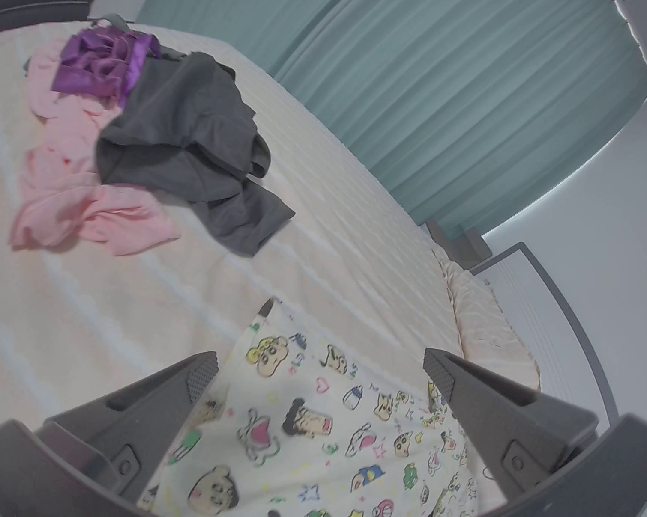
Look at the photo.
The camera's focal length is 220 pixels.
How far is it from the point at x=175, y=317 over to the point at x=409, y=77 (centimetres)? 148.0 cm
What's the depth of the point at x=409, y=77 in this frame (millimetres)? 976 mm
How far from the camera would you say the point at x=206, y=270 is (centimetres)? 23.1 cm
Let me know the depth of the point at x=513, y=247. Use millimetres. 1105 mm
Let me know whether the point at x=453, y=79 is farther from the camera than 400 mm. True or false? true
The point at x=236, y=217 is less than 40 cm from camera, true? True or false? true
